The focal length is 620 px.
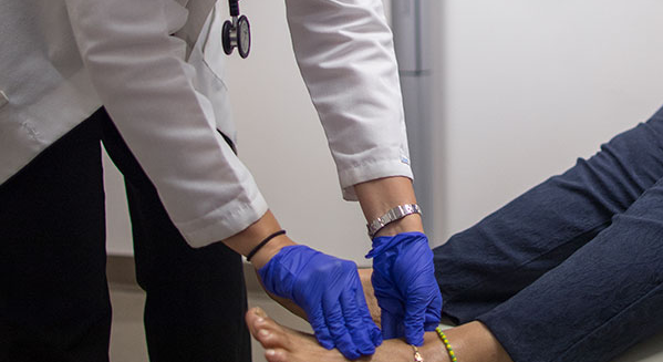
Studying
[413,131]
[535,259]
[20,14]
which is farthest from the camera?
[413,131]

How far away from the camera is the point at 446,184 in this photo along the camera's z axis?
1.79m

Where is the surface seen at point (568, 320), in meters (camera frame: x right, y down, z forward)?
(0.31, 0.18, 0.79)

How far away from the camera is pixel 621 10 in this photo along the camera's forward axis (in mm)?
1649

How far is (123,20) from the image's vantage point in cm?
65

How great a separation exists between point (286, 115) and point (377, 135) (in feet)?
3.30

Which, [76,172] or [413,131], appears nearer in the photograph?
[76,172]

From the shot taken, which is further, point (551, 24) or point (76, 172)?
point (551, 24)

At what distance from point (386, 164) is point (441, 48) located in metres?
0.96

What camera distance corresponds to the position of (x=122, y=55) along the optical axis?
662mm

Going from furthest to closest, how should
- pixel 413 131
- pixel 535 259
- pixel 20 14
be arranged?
1. pixel 413 131
2. pixel 535 259
3. pixel 20 14

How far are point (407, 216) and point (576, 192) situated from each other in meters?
0.37

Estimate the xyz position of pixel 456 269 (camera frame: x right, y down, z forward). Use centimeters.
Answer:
(20, 14, 98)

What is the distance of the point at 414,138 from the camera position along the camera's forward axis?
1663 mm

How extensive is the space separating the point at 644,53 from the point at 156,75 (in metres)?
1.47

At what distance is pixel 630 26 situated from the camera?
166 cm

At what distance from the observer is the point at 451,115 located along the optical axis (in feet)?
5.68

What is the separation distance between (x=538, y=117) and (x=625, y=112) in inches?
9.8

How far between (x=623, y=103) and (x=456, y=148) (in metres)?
0.48

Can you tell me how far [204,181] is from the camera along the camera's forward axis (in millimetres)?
717

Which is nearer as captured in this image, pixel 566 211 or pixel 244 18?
pixel 244 18

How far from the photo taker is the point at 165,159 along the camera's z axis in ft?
2.31

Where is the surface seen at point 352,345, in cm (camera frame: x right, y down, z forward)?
(3, 21, 77)
